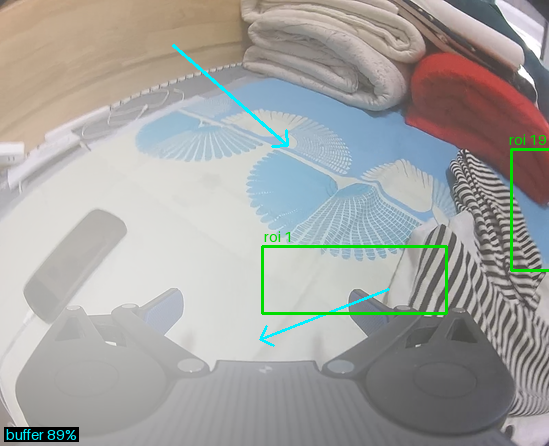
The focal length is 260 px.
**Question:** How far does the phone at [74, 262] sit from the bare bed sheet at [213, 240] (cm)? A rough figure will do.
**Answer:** approx 18cm

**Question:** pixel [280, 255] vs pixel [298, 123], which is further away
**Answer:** Pixel [298, 123] sits farther back.

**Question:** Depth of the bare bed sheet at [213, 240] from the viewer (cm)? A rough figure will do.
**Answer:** Roughly 29cm.

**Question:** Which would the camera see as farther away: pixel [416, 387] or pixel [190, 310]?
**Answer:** Pixel [190, 310] lies farther out.

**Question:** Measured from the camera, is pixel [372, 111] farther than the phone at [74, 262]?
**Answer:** Yep

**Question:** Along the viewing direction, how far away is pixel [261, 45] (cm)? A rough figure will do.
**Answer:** About 69cm from the camera.

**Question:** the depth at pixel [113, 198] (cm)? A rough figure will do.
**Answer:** About 32cm.

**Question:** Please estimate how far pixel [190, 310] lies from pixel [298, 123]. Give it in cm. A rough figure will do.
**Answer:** I'd say 44cm.

